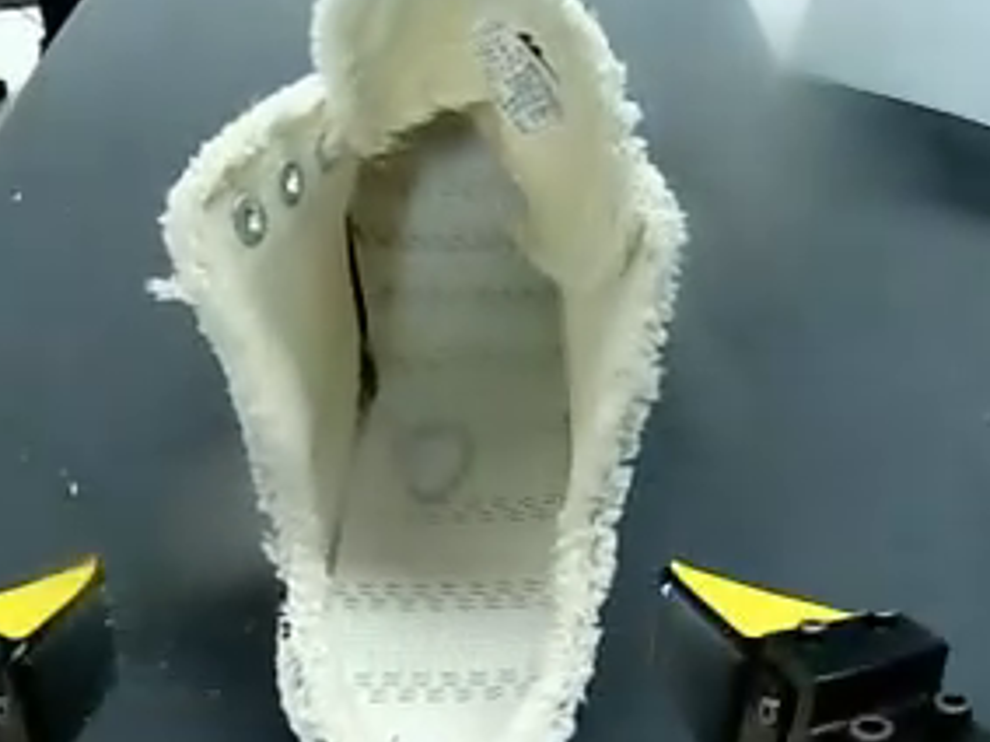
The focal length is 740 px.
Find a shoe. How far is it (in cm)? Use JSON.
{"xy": [442, 365], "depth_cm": 22.1}
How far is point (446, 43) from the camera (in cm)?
15.3
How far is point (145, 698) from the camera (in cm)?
17.4
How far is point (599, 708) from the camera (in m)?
0.173
